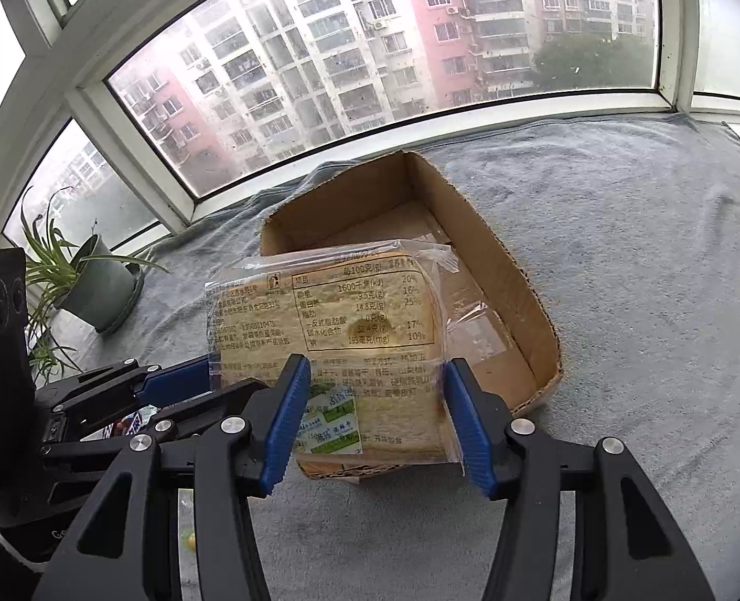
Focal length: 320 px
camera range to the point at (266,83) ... 341mm
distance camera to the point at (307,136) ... 416mm
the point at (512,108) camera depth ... 363mm
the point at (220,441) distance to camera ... 68mm
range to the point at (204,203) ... 482mm
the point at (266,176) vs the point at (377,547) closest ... the point at (377,547)
